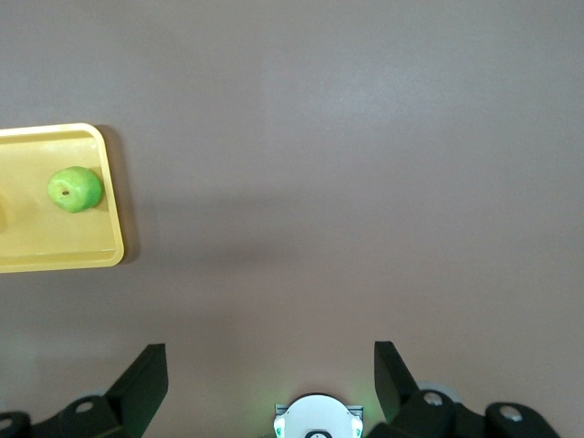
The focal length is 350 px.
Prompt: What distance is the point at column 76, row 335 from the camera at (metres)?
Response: 0.744 m

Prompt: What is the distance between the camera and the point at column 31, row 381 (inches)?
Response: 30.6 in

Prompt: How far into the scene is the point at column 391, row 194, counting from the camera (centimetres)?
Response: 63.8 cm

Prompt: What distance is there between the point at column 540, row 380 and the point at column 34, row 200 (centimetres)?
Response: 106.5 cm

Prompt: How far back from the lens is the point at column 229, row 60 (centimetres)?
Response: 59.9 cm

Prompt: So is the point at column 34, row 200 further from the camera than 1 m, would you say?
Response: nope

